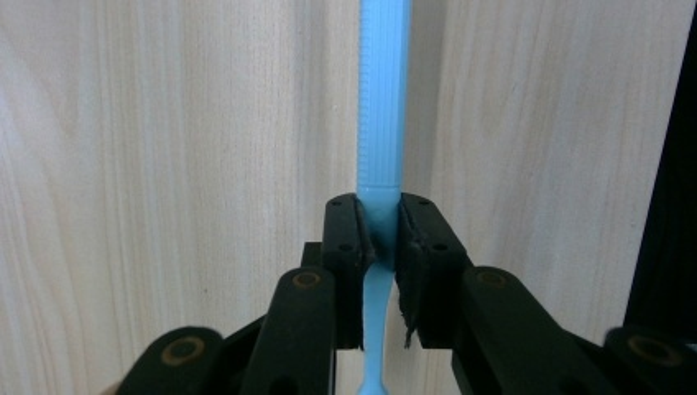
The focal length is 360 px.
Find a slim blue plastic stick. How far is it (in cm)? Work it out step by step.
Location: (388, 140)
Edges: (358, 196), (398, 197)
Apparent size = √((398 - 358)² + (197 - 196)²) = 40 px
Real size ≈ 1.0 cm
Distance = focal length × real size / apparent size = 360 × 1.0 / 40 = 9.0 cm
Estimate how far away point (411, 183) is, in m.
0.147
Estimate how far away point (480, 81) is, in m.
0.137
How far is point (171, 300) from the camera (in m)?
0.167
